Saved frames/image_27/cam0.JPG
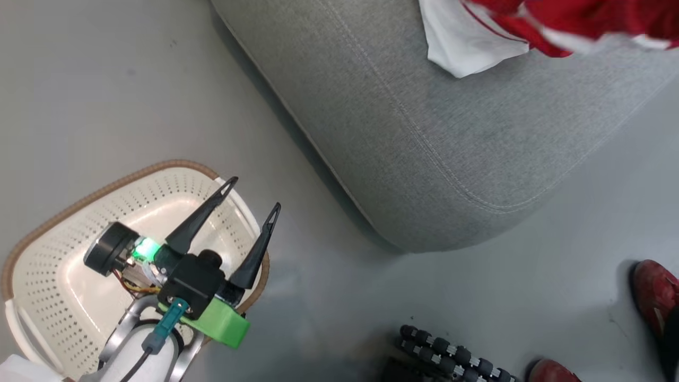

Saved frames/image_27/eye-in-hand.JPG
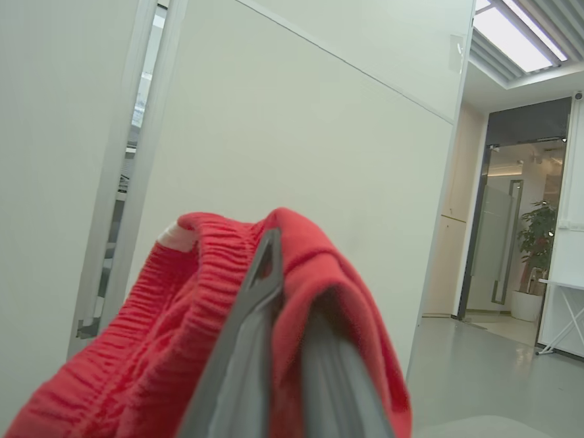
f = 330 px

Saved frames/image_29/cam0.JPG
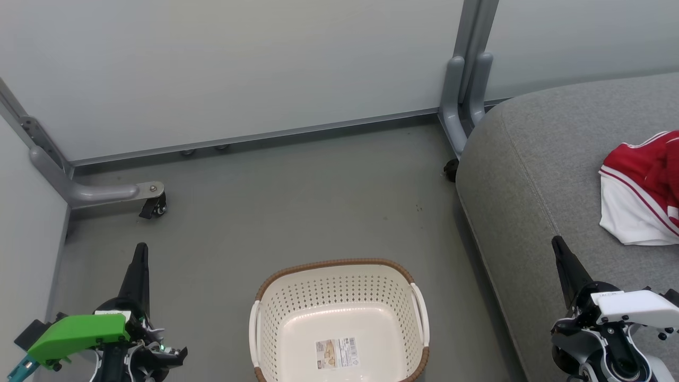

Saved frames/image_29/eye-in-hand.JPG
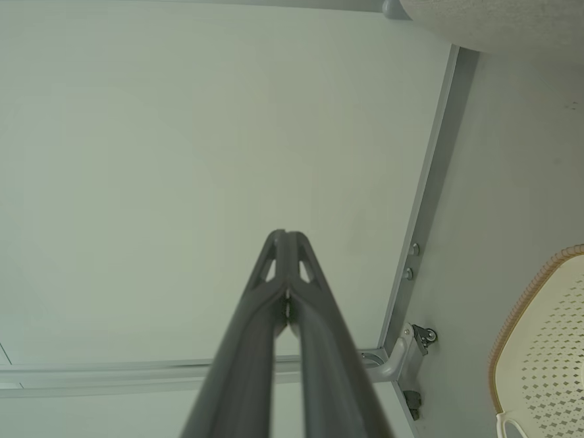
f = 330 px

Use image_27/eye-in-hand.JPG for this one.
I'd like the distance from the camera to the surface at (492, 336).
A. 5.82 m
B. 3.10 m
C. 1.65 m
B.

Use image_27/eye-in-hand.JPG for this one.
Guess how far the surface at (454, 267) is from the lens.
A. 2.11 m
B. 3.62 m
B.

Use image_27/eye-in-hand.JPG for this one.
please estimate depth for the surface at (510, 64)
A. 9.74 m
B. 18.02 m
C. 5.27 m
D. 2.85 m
D.

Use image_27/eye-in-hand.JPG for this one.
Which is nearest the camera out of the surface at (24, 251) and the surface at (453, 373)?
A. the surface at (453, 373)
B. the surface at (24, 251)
B.

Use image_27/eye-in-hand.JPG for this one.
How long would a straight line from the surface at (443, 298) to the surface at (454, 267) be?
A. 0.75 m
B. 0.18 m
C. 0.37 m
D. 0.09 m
C.

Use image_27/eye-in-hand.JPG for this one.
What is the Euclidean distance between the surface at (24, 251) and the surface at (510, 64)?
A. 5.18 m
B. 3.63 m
B.

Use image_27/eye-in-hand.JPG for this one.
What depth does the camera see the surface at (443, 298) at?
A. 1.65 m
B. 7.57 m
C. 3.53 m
C.

